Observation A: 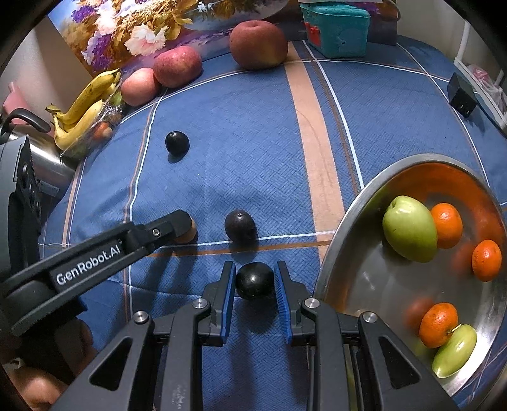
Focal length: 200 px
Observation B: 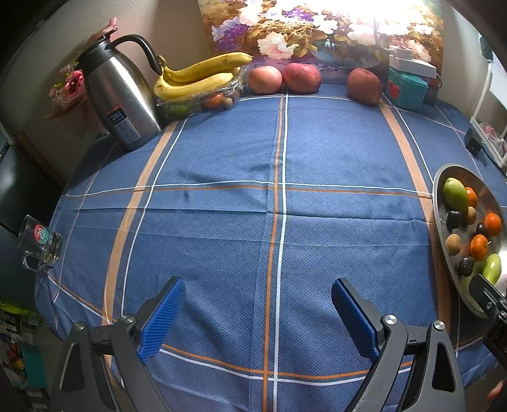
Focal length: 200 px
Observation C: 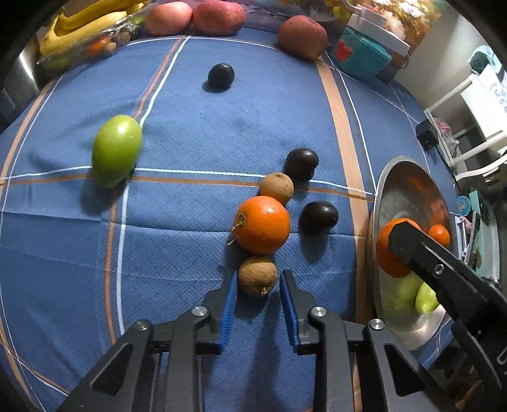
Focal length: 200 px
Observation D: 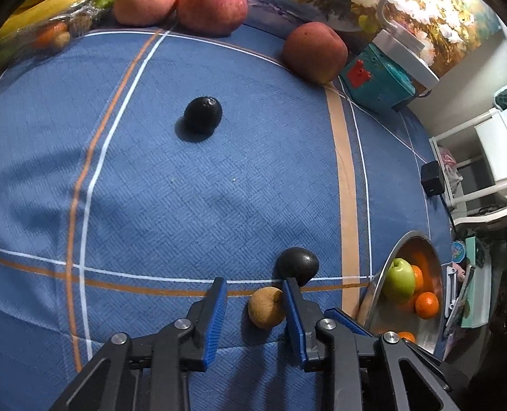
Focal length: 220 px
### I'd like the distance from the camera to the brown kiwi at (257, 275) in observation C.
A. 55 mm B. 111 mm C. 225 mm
B. 111 mm

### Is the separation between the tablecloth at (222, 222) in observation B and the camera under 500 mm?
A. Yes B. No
A. Yes

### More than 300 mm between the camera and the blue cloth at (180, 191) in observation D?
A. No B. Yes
A. No

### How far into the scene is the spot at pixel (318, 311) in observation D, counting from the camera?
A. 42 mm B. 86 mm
B. 86 mm

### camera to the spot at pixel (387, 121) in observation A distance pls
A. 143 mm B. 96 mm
A. 143 mm

